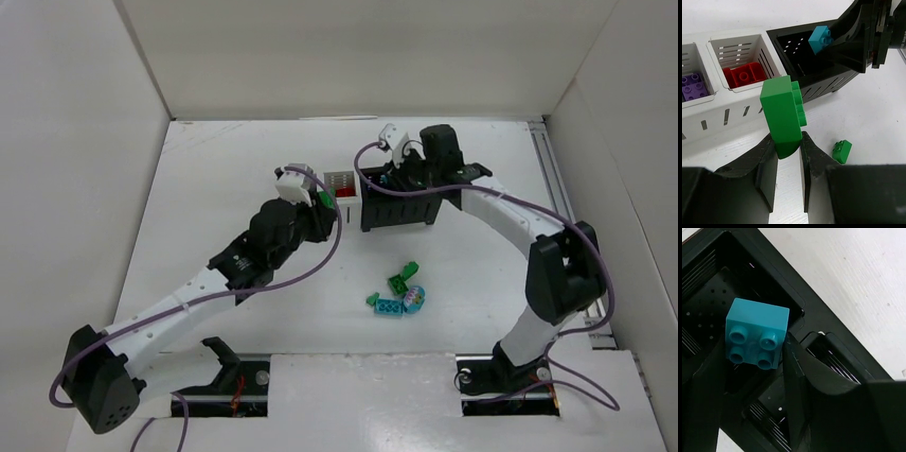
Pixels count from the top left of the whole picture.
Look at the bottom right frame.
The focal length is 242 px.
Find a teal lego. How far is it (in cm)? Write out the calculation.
Position in the image: (756, 333)
Opposite edges: (749, 363), (760, 302)
Span in the image = sqrt((760 - 749)^2 + (363 - 302)^2) = 62 px
Real span ≈ 3.4 cm
Depth = focal length * real span / span in the image = 242 * 3.4 / 62 = 13.3 cm
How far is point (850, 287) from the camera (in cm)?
31.2
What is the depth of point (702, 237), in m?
0.153
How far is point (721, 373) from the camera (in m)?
0.120
